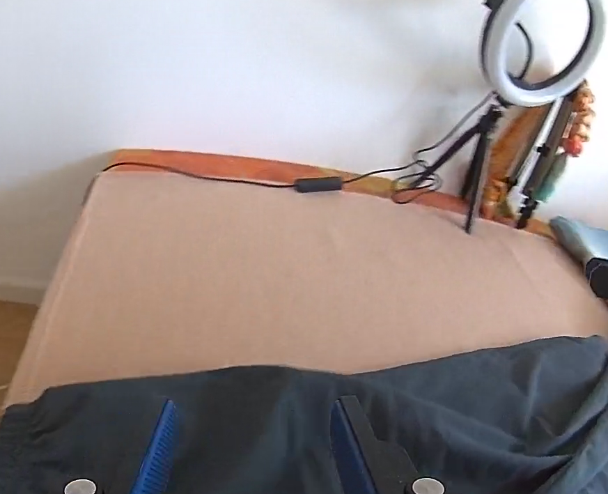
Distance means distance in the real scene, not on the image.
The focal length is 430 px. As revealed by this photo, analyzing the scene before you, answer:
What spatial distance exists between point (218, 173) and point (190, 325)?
299 millimetres

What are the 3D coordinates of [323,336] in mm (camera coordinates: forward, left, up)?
(377, -18, -80)

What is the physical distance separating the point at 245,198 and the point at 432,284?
25.7 cm

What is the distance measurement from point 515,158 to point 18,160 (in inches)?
33.37

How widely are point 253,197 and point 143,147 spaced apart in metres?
0.218

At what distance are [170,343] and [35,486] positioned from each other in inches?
6.46

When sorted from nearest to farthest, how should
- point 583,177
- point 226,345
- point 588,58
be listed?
1. point 226,345
2. point 588,58
3. point 583,177

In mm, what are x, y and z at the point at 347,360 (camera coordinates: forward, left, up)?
(358, -38, -97)

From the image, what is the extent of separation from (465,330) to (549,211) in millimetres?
542

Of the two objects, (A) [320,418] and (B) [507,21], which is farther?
(B) [507,21]

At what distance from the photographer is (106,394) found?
0.807ft

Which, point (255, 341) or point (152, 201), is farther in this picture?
point (152, 201)

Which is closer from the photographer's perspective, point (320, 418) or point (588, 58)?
point (320, 418)

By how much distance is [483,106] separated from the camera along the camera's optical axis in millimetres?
639

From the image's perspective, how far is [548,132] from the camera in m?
0.656

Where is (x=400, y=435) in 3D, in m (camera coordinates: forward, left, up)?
(0.294, -0.076, -0.139)

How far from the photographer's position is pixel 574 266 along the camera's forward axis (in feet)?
2.258

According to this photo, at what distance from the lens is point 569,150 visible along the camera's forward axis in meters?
0.617

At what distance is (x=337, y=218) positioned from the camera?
560 millimetres

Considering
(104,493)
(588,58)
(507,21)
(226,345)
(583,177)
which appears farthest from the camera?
(583,177)

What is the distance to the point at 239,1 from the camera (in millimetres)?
529

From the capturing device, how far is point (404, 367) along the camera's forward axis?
35.5 centimetres

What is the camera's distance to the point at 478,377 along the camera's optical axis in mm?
365
